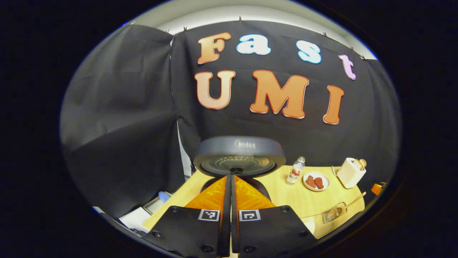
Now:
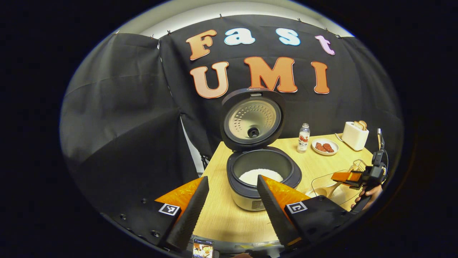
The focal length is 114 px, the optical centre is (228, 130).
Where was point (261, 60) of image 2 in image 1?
[271, 75]
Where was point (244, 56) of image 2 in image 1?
[254, 67]
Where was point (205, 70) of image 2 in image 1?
[209, 76]
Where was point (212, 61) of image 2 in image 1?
[219, 68]
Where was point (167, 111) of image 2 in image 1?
[164, 114]
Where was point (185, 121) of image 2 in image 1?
[181, 125]
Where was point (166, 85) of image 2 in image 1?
[169, 85]
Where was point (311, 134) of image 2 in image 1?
[306, 165]
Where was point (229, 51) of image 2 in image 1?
[239, 59]
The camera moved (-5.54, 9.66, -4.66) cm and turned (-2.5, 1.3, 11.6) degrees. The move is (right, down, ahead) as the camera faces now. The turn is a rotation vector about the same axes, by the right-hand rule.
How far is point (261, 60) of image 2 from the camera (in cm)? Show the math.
Match in image 1: (271, 75)
Lens distortion: too large to triangulate
Depth by eye ≈ 62.8 cm
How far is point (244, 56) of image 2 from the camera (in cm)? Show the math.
Match in image 1: (254, 67)
Lens distortion: too large to triangulate
Depth by eye ≈ 64.9 cm
